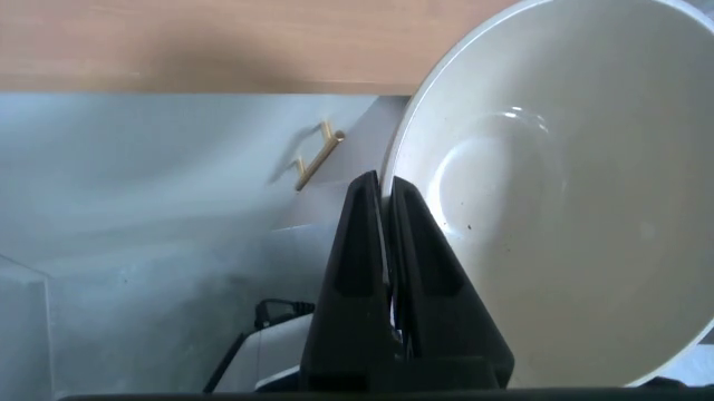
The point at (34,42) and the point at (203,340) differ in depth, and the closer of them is the point at (34,42).
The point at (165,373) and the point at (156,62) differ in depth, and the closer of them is the point at (156,62).
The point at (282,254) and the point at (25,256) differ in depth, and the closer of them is the point at (25,256).
